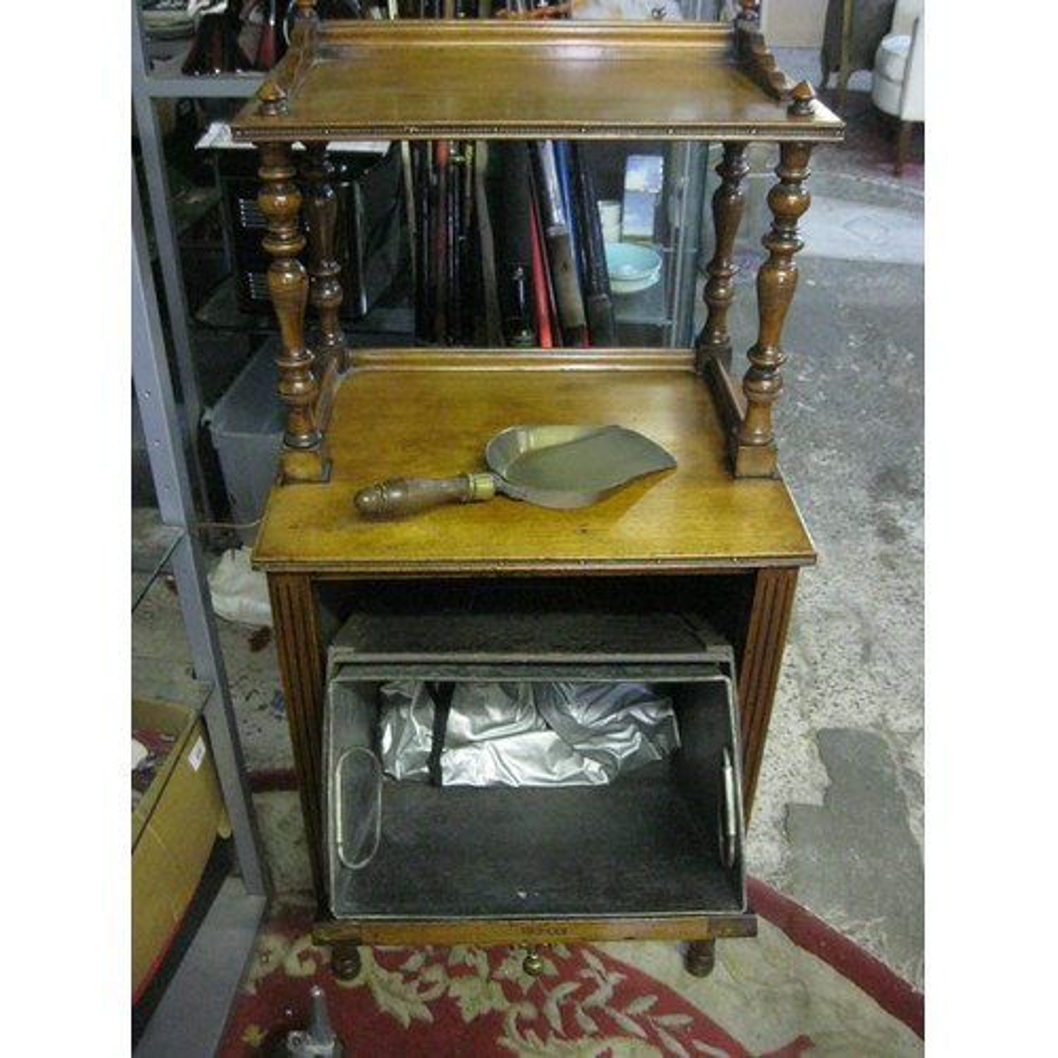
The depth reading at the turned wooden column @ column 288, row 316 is 1.21 m.
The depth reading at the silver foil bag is 1.40 m.
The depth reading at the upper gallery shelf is 1.26 m.
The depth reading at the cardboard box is 1.30 m.
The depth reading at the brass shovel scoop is 1.31 m.
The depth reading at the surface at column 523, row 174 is 1.74 m.
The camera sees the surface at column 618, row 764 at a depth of 1.40 m.
